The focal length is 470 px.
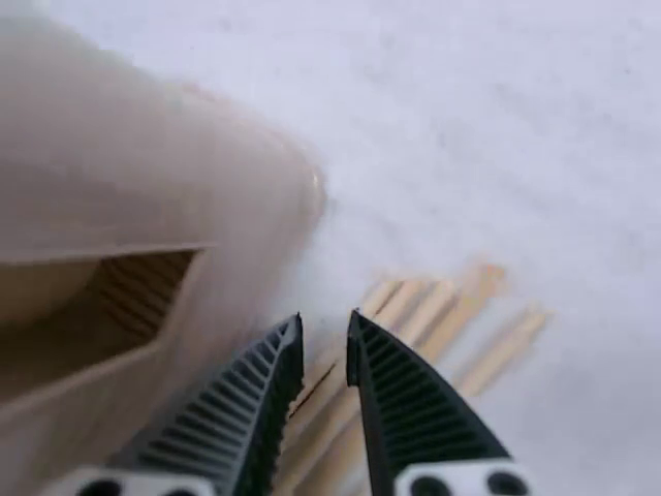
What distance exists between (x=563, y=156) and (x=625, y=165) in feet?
0.053

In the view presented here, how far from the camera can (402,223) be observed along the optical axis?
14.5 centimetres

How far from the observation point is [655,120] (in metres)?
0.128

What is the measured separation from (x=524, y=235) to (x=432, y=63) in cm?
5.8

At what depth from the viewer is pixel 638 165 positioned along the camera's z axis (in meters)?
0.129

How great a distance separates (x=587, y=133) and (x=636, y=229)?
0.098 ft

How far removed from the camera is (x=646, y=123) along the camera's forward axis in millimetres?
128

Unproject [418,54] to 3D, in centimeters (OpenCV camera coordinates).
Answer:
(2.7, -5.9, 14.2)

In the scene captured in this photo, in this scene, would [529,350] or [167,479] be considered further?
[529,350]

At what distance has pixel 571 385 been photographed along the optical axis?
0.133 metres

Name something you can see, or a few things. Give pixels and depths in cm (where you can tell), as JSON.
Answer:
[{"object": "chopsticks", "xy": [454, 311], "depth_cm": 14.1}, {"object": "basket", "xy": [125, 186]}]

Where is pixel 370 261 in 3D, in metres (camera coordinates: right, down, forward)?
(0.012, 0.004, 0.147)

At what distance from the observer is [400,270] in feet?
0.476

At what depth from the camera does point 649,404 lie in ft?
0.422

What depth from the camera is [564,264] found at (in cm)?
13.4

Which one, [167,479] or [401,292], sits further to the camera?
[401,292]

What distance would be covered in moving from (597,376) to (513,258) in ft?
0.130
